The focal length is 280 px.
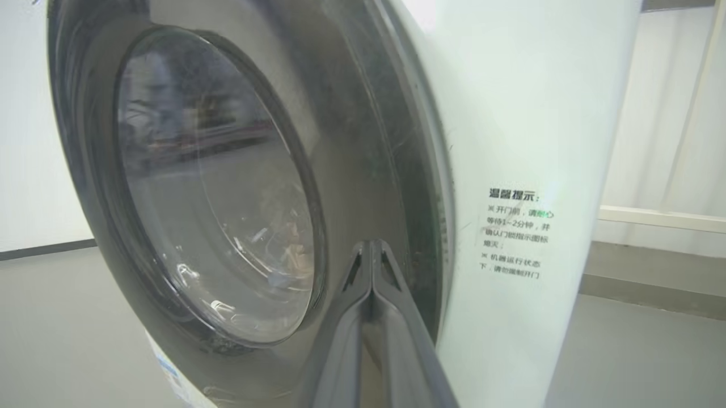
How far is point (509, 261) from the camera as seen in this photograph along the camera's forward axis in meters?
0.129

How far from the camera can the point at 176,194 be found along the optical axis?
11.77 inches

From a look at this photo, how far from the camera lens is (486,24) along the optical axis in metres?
0.107

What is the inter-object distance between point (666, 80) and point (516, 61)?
927 mm

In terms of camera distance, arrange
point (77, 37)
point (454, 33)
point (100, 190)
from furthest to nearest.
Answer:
point (100, 190) > point (77, 37) > point (454, 33)

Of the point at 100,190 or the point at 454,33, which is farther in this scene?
the point at 100,190

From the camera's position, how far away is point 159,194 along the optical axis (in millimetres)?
303

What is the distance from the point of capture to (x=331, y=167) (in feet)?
0.446

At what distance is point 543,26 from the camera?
99mm

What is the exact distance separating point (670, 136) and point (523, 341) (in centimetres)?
92.4

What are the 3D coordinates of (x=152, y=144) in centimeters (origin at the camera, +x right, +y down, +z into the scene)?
(-20.9, -5.8, 27.4)

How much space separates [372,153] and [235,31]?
9.8 centimetres

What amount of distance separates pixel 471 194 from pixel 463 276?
45 mm

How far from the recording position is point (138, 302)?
12.82 inches

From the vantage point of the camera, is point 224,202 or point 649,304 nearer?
point 224,202

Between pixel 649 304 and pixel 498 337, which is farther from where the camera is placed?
pixel 649 304

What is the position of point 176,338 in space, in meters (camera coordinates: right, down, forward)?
(-0.214, 0.157, 0.315)

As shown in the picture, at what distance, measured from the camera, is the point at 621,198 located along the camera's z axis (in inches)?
29.89

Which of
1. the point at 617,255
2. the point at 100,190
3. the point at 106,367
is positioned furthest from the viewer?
the point at 617,255

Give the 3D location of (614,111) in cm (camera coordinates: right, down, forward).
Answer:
(9.1, -3.3, 9.6)

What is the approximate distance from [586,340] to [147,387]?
981 mm

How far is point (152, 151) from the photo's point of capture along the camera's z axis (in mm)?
279

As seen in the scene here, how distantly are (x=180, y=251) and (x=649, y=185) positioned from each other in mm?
1077
